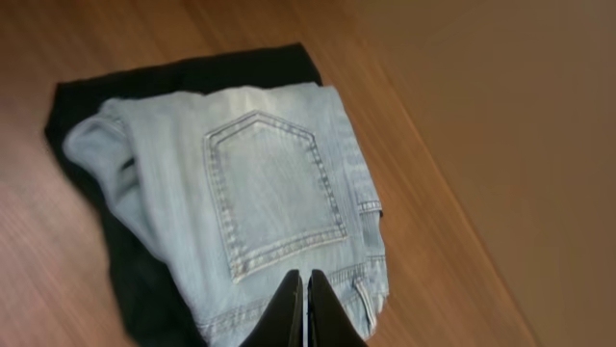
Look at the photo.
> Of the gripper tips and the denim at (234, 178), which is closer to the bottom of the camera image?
the gripper tips
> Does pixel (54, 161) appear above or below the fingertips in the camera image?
above
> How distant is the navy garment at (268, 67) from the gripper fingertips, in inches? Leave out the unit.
12
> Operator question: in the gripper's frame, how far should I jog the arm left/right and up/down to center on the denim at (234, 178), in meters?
left 0.06, then down 0.04
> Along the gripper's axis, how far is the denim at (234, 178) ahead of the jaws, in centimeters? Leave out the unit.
16
